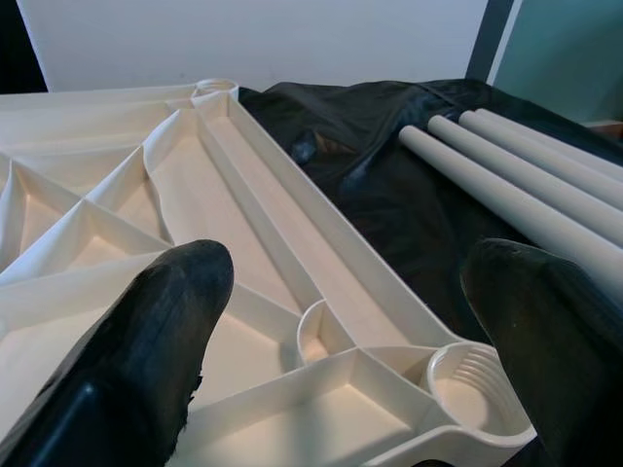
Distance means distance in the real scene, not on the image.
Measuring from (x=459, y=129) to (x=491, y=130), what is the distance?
0.050 meters

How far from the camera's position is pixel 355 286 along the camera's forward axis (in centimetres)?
24.7

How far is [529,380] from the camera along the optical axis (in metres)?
0.077

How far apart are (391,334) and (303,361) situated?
6.0 centimetres

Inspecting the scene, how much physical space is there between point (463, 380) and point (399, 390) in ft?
0.102

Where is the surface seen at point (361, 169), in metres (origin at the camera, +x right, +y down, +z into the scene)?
(0.045, -0.066, 0.401)

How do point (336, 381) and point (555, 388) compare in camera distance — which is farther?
point (336, 381)

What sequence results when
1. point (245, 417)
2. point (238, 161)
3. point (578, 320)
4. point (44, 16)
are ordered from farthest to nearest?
point (44, 16) → point (238, 161) → point (245, 417) → point (578, 320)

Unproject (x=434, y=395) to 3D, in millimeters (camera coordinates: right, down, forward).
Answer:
(49, 67, 164)

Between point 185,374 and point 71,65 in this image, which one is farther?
point 71,65

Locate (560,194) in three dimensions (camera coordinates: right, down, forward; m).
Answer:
(0.220, -0.038, 0.357)

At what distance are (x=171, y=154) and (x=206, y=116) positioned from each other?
0.282 feet

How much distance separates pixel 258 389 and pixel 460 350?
92 millimetres

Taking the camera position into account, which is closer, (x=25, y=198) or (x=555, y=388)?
(x=555, y=388)

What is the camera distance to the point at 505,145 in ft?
1.564

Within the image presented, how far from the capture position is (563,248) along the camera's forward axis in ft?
0.995

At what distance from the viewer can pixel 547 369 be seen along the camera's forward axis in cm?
7.2

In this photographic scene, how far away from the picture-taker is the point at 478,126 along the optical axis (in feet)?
1.685

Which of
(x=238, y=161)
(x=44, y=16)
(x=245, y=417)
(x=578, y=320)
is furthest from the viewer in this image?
(x=44, y=16)

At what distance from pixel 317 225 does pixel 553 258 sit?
21.7 centimetres

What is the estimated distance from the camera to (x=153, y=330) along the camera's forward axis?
0.206 ft

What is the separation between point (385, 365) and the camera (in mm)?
177

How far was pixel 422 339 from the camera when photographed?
20.4 centimetres
